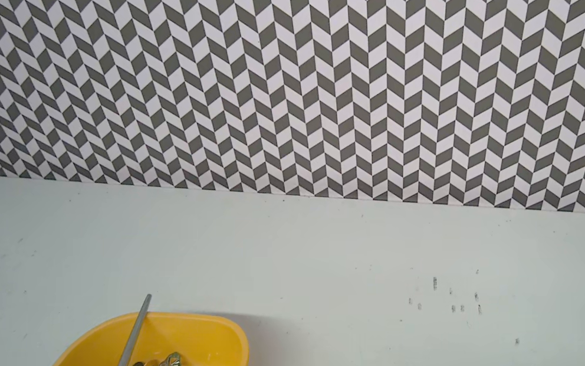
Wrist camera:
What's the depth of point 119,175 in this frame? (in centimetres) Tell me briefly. Around 75.5 cm.
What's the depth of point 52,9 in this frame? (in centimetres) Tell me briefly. Around 62.8 cm.
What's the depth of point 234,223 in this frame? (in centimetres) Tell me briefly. Around 61.6 cm.
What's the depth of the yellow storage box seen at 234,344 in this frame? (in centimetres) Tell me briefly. Around 39.2 cm.
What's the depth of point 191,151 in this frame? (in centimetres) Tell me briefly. Around 68.9 cm.
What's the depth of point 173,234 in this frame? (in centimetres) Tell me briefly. Around 61.1 cm.
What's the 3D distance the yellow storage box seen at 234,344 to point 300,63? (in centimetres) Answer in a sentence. The distance is about 35.0 cm.
